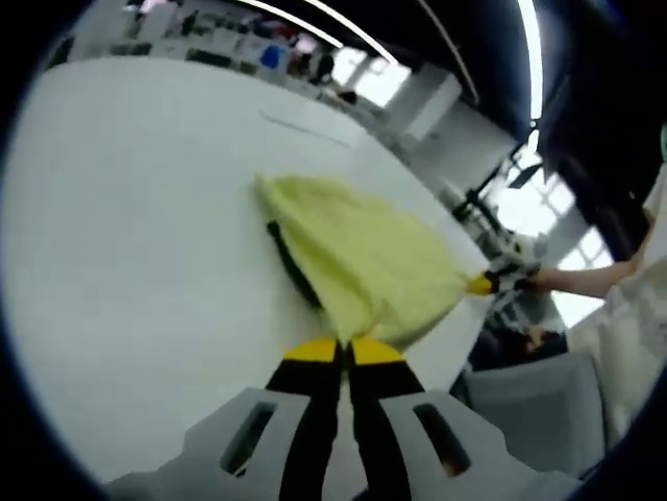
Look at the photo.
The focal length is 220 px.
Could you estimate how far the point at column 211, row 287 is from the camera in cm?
around 13.2 centimeters

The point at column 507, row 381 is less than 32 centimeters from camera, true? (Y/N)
Y

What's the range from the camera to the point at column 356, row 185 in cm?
around 42.3 centimeters

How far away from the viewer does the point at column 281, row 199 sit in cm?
around 21.5 centimeters

